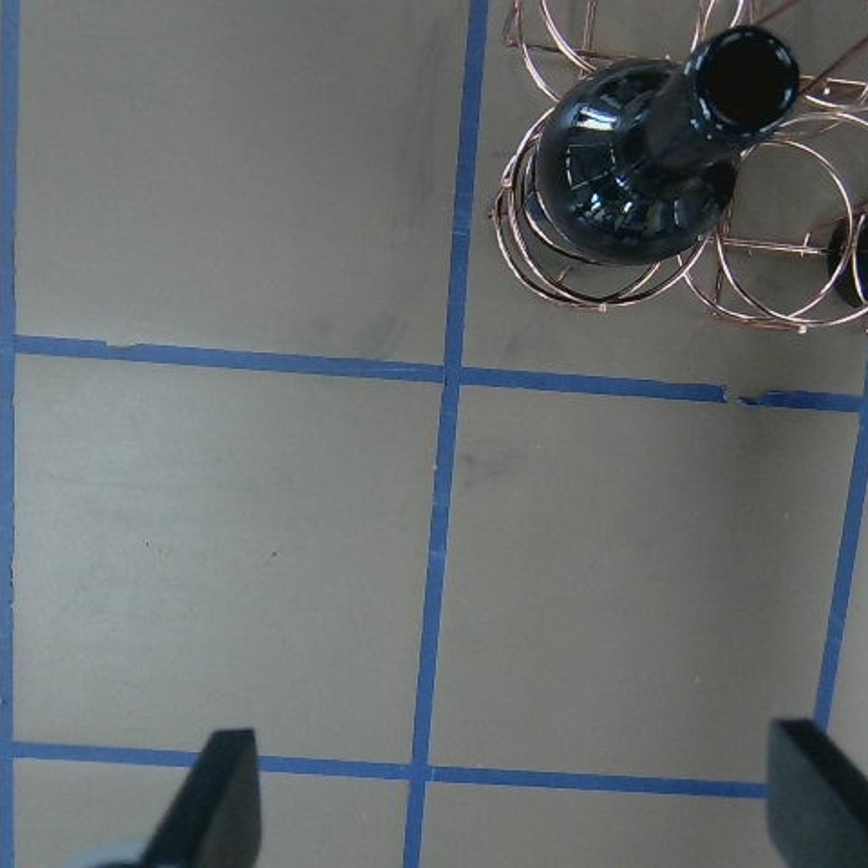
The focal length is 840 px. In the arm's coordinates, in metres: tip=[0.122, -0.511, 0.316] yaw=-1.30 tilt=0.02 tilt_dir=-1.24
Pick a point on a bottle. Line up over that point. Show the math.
Bottle: pixel (644, 143)
Where the gripper would land: (460, 486)
Offset right in the image ≈ 0.051 m
Offset up in the image ≈ 0.136 m
Image right, in the arm's axes = (cos(yaw), sin(yaw)) = (cos(-1.30), sin(-1.30)) = (0.267, -0.964)
Image up, in the arm's axes = (-sin(yaw), cos(yaw)) = (0.964, 0.267)
Move = offset right × image right + offset up × image up = 0.051 × (0.267, -0.964) + 0.136 × (0.964, 0.267) = (0.145, -0.013) m
Goal = tip + move = (0.122, -0.511) + (0.145, -0.013) = (0.267, -0.524) m
Distance to move = √(0.145² + (-0.013)²) = 0.146 m
Lined up to begin with (within 0.02 m)? 0.146 ≥ 0.02, so no
